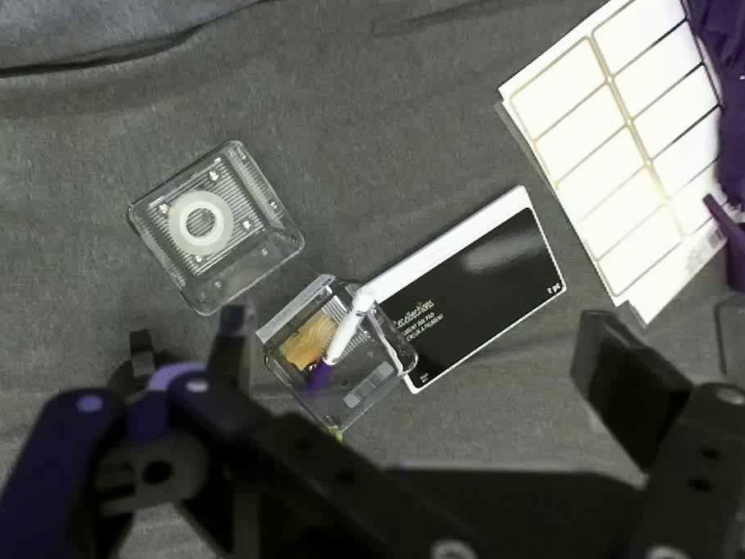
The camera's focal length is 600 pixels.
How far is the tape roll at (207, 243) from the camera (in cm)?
51.7
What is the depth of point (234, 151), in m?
0.523
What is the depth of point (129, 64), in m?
0.477
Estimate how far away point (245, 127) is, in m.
0.523
